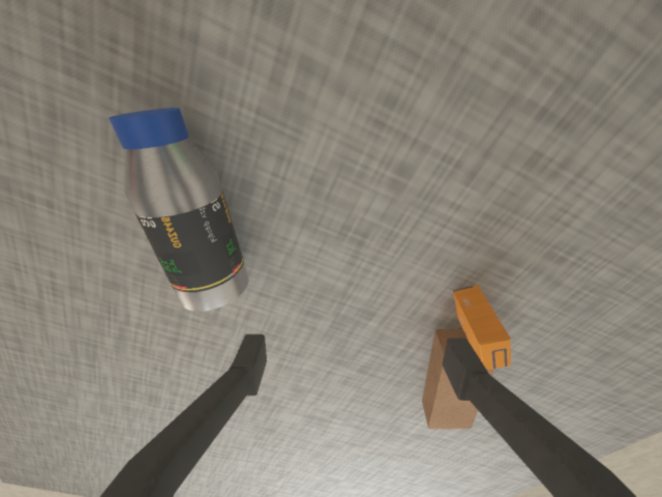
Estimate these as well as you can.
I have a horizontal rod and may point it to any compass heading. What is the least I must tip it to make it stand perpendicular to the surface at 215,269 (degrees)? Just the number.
48
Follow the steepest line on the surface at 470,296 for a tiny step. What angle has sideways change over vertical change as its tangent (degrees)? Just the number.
0
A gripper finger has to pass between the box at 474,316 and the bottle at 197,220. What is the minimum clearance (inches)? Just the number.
5.8
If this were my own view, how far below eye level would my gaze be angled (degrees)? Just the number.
57
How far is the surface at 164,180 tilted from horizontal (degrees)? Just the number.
34
